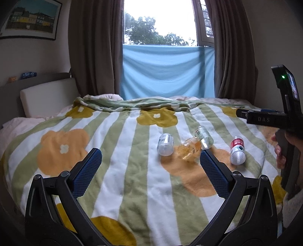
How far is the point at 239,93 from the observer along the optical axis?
1.080m

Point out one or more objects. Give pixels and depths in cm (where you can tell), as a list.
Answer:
- green printed label (204, 137): 41.6 cm
- amber-tinted clear cup (189, 148)

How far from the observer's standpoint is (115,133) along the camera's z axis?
550 mm

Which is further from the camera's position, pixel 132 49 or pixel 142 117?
pixel 132 49

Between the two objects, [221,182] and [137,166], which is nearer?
[221,182]

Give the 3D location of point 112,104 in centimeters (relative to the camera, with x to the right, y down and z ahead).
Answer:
(-27.8, -8.5, 82.1)

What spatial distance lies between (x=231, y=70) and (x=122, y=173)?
1349mm

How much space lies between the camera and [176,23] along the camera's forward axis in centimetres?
101.7

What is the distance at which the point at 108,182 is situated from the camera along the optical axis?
0.293m

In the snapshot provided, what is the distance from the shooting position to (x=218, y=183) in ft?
0.225

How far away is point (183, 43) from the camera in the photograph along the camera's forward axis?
111.7 centimetres

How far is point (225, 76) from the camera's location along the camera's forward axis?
1000 millimetres

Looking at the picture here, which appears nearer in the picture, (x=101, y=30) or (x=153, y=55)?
(x=101, y=30)

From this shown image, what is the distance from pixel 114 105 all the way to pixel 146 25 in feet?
3.243

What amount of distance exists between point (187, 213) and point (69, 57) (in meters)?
1.458

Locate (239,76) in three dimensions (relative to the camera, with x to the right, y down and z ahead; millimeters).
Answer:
(1010, -456, 995)

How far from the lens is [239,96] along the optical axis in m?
1.087

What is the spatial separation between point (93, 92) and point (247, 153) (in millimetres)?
1288
